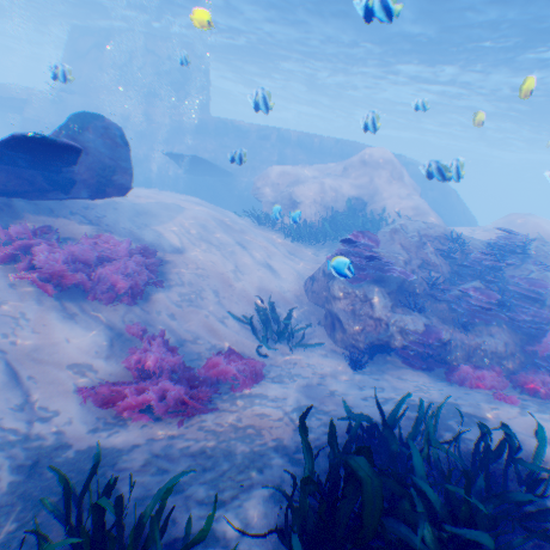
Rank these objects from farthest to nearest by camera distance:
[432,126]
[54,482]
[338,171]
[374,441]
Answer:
[432,126], [338,171], [374,441], [54,482]

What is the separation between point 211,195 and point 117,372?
1812cm

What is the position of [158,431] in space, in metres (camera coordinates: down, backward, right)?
(2.13, -5.58, -1.58)

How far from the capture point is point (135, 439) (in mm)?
5354

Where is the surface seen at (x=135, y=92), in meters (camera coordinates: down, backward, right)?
(-12.11, -25.25, -9.10)

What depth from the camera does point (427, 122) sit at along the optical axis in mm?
42293

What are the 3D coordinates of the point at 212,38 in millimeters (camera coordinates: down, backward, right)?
(-18126, -28559, -4721)

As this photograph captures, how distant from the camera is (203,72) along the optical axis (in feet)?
84.5

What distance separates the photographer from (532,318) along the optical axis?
9.80 m

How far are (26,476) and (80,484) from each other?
1.97 ft

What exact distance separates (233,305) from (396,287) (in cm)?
449

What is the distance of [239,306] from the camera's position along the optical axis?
32.7ft

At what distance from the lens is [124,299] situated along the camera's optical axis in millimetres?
8030

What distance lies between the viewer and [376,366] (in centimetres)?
876

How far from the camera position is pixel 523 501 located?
390 centimetres

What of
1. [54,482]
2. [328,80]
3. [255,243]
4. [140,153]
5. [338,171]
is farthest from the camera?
[328,80]

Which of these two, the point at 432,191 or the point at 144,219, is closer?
the point at 144,219

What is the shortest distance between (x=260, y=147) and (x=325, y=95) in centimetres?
2001

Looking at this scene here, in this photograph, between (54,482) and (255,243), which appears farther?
(255,243)

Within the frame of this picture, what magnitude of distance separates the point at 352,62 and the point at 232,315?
82.6ft

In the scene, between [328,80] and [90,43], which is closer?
[90,43]

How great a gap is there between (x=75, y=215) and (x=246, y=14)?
19803 mm

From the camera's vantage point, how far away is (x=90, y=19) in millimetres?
30410
